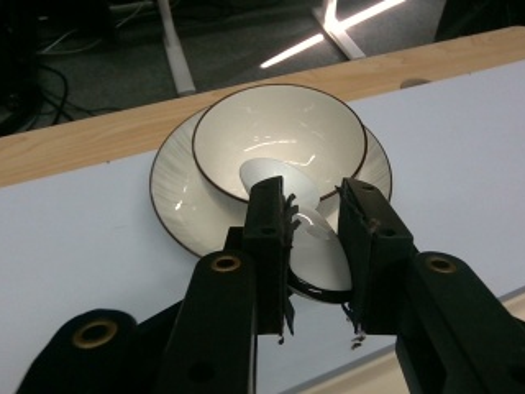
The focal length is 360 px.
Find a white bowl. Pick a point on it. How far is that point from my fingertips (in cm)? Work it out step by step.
Where the fingertips would meet: at (309, 220), depth ≈ 11.4 cm
White bowl: at (287, 123), depth ≈ 27.6 cm
Forward = object depth - fingertip depth = 27.6 - 11.4 = 16.2 cm
Right of the fingertips ≈ -0.3 cm
Down from the fingertips ≈ -6.4 cm
Straight-line distance = √(forward² + right² + down²) = √(16.2² + (-0.3)² + (-6.4)²) = 17.4 cm
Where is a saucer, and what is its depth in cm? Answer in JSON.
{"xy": [197, 210], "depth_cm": 27.3}
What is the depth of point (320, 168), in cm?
27.0
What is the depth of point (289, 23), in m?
1.742
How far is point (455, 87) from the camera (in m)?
0.388
